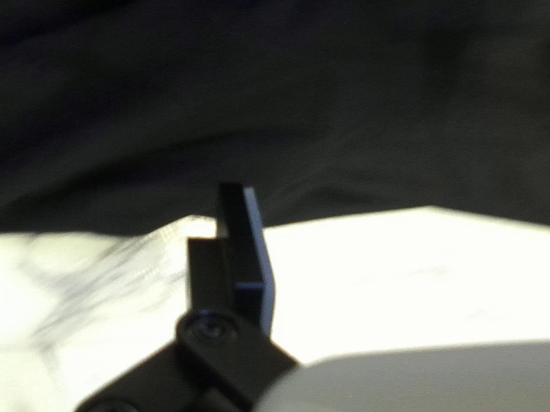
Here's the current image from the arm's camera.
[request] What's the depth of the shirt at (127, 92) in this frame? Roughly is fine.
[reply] 27 centimetres
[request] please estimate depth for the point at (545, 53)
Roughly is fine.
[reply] 23 centimetres
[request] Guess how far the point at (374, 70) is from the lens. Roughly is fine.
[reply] 24 centimetres
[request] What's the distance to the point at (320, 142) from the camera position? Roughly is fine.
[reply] 26 centimetres
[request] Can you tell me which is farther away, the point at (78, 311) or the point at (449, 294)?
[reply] the point at (78, 311)
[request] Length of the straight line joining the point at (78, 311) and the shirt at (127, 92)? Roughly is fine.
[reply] 13 centimetres
